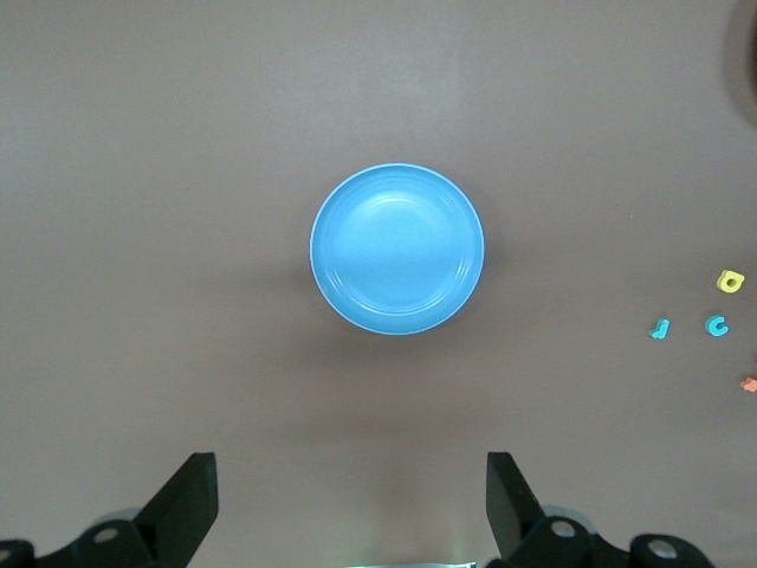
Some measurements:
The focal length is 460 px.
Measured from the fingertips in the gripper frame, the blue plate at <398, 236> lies 3 centimetres right, 9 centimetres up and 38 centimetres forward.
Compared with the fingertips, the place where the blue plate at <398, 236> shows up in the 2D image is higher.
